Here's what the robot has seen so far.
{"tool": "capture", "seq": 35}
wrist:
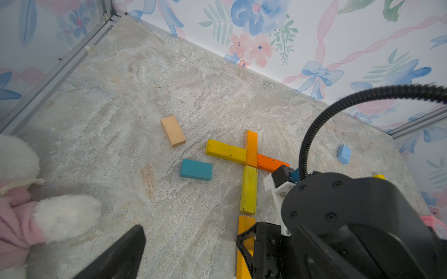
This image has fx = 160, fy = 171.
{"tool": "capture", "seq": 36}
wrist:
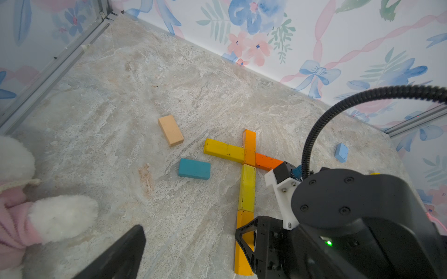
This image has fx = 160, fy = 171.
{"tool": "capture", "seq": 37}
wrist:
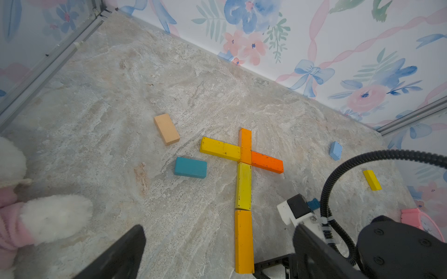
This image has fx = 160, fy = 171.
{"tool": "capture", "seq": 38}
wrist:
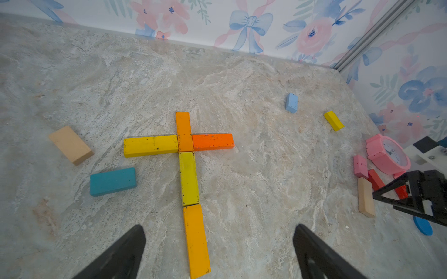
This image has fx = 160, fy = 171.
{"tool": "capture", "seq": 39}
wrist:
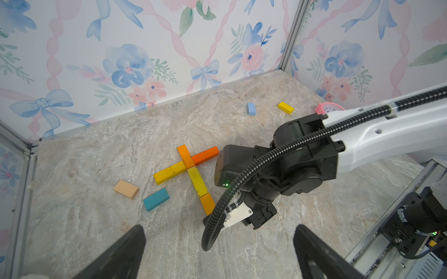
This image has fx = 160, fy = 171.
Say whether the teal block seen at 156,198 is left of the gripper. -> Yes.
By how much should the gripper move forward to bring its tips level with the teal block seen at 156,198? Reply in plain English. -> Around 9 inches to go.
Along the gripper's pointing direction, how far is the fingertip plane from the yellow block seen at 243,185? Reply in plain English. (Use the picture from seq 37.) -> Roughly 7 inches ahead of the tips.
